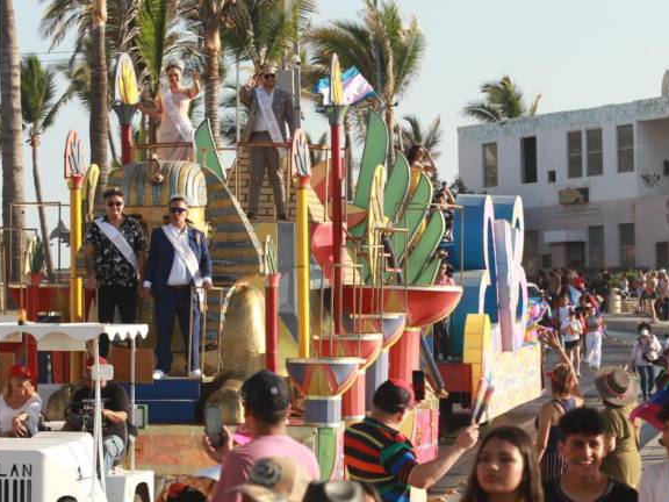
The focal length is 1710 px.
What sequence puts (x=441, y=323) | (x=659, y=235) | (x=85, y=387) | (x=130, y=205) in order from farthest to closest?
1. (x=659, y=235)
2. (x=441, y=323)
3. (x=130, y=205)
4. (x=85, y=387)

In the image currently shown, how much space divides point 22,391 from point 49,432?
0.36 metres

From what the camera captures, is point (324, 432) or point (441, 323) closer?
point (324, 432)

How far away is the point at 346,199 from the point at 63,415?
489cm

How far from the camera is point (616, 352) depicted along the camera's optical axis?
123 feet

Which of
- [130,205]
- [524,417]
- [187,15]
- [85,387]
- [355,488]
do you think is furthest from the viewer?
[187,15]

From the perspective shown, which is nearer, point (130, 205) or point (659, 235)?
point (130, 205)

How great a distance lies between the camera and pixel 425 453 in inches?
597

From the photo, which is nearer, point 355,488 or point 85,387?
point 355,488

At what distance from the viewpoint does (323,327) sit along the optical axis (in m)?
15.0

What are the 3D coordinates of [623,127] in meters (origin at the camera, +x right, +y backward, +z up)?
(9.89, -58.77, 4.24)

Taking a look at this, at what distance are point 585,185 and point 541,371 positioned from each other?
1496 inches

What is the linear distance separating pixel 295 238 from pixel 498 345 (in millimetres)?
5986

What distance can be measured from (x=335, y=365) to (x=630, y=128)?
156 feet

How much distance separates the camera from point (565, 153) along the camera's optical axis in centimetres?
6060

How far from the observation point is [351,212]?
53.7 feet

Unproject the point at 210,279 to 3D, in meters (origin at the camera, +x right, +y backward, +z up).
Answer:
(-0.98, -13.55, -0.23)

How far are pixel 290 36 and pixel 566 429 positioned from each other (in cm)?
2916

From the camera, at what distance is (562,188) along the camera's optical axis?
2388 inches

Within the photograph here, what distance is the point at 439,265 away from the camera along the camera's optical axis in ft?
56.8

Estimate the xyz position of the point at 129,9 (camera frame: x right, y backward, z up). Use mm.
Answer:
(-3840, -31898, 4516)

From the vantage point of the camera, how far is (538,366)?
72.6ft

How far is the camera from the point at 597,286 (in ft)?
174
